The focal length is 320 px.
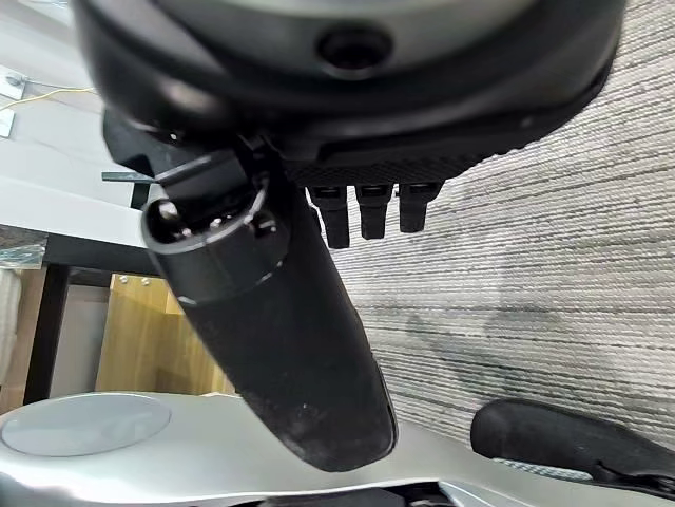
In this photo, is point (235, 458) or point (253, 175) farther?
point (235, 458)

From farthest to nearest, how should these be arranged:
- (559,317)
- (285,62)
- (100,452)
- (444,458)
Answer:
1. (559,317)
2. (444,458)
3. (100,452)
4. (285,62)

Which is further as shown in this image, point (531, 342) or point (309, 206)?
point (531, 342)

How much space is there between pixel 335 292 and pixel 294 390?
0.03 metres

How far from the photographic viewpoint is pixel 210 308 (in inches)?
2.43

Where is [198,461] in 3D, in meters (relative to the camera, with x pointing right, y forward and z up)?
(-0.057, 0.131, -0.081)

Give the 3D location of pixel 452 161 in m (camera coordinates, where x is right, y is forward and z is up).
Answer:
(0.023, 0.064, 0.020)

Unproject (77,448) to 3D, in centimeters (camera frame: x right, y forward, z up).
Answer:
(-8.0, 9.7, -5.7)

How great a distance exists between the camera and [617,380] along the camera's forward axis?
13.31 inches

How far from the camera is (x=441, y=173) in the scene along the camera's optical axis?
7.0 centimetres

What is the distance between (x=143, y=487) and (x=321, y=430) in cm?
8.7

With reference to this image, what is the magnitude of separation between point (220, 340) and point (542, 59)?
7.3cm

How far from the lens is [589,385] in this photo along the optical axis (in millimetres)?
356

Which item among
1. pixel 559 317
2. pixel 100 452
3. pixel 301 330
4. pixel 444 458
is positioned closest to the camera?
pixel 301 330

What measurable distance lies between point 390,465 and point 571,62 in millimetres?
137

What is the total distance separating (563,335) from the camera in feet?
1.24

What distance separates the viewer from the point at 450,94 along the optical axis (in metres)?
0.05

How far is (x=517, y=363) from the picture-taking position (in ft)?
1.34

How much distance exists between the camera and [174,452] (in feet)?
0.45

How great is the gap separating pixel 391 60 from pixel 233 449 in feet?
0.49

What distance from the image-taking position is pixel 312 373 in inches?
2.87

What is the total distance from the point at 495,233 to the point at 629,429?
257 mm
